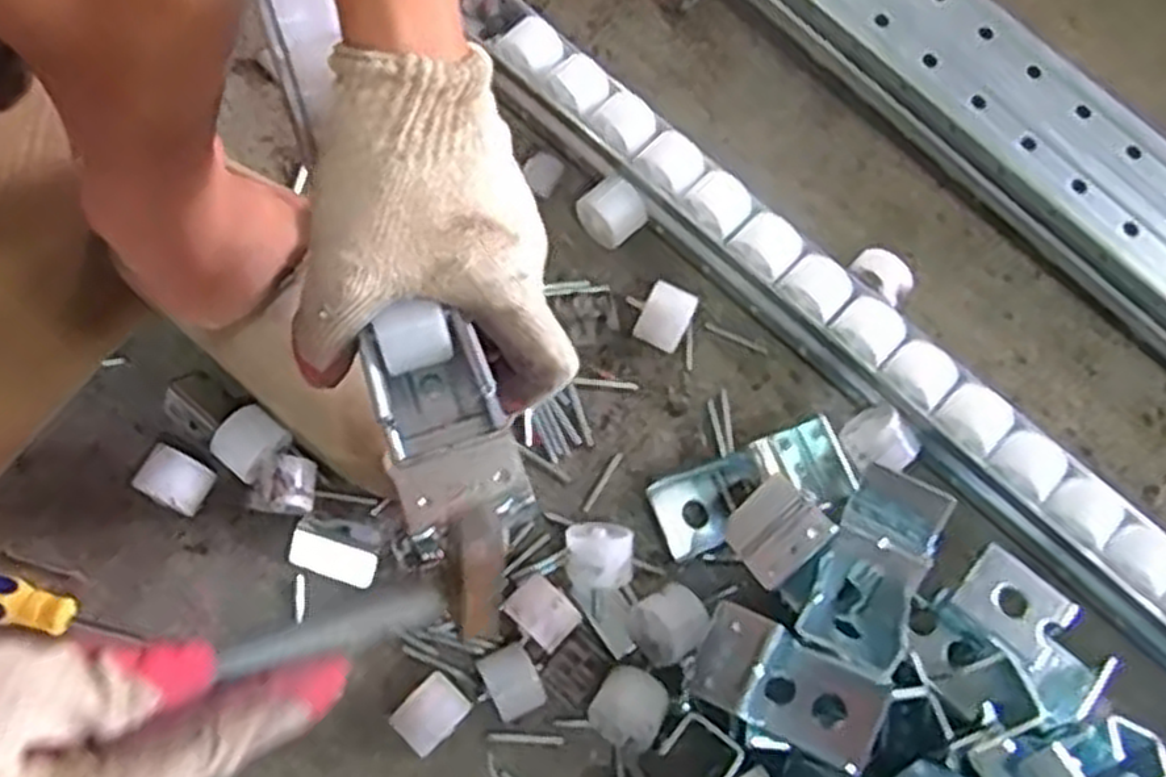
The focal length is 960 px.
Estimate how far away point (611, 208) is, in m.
0.543
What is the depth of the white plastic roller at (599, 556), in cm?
50.1
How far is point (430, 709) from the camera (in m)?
0.461
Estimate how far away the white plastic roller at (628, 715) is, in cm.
48.0
